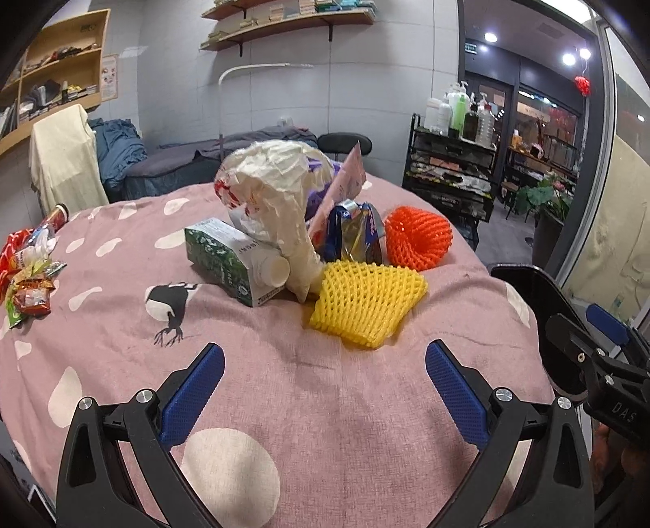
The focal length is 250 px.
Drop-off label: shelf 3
<question>Camera distance of the green-and-white carton at pixel (232,260)? [mm] A rough figure will do.</question>
<answer>roughly 215mm</answer>
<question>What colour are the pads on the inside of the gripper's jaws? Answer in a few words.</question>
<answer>Dark blue</answer>
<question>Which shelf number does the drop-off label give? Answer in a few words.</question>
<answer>Shelf 3</answer>
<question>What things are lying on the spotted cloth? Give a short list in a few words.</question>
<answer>Carton, crumpled bag, foam nets, shiny wrappers</answer>
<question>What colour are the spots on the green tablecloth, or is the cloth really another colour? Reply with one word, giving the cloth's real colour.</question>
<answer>Pink</answer>
